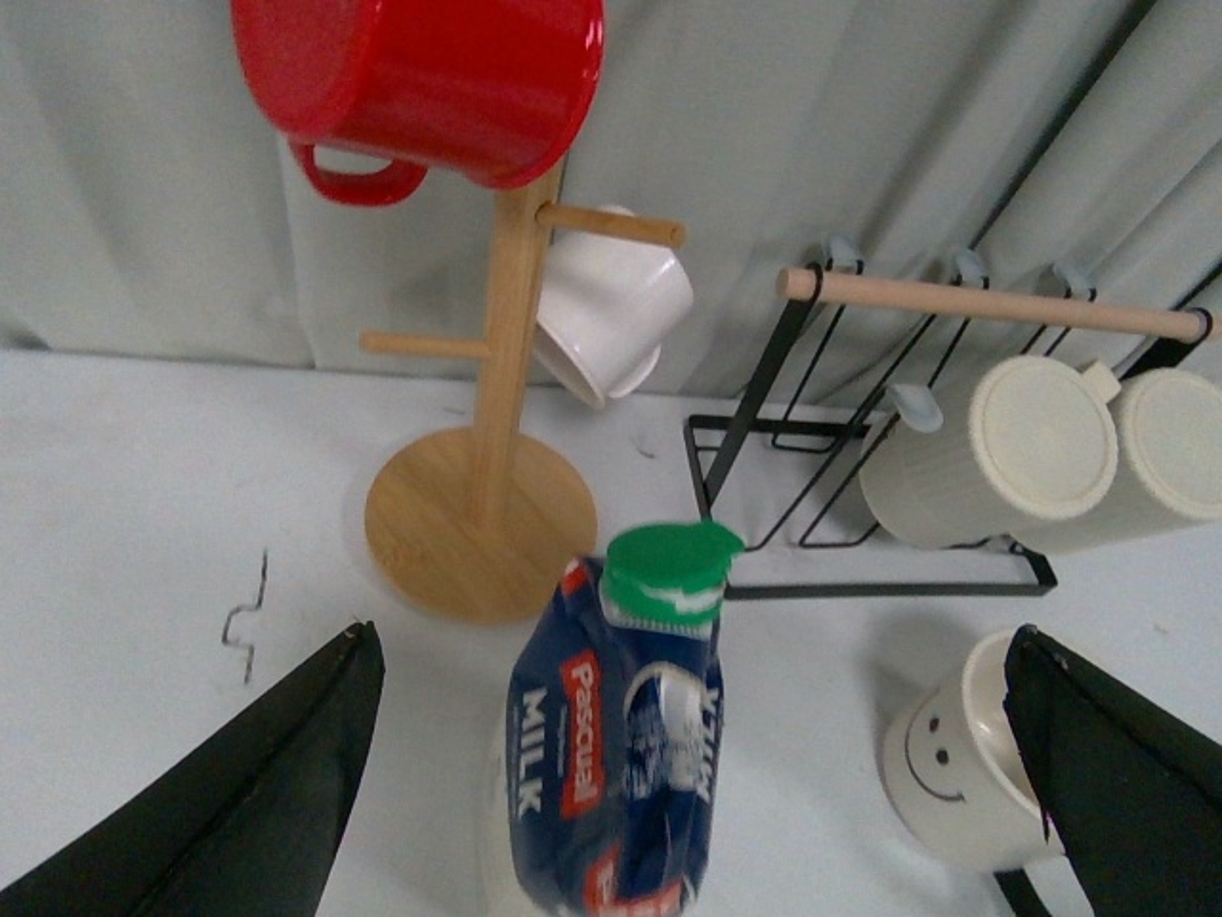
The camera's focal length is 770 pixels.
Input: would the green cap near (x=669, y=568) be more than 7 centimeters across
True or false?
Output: false
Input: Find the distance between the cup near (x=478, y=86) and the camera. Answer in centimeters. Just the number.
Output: 18.9
